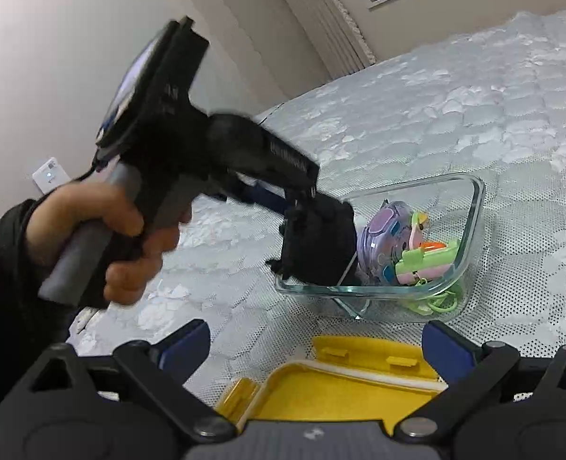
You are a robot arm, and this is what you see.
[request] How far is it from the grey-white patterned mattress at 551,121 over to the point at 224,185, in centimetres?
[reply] 41.4
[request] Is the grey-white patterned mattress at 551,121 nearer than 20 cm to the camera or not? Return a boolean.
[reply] false
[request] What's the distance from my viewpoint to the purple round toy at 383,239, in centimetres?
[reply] 28.1
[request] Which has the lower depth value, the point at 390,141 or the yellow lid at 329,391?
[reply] yellow lid at 329,391
